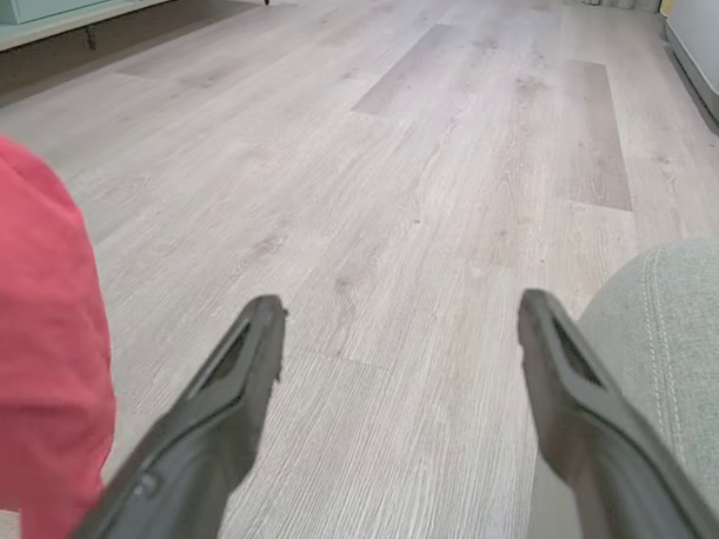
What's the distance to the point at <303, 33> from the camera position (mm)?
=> Around 2215 mm.
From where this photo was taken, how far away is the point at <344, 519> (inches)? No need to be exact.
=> Around 25 in.
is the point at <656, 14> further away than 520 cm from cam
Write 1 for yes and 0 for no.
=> 0
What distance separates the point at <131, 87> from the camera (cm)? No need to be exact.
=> Around 163 cm.
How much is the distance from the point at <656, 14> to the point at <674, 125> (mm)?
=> Around 1813 mm.
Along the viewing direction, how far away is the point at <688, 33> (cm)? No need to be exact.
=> Around 196 cm.
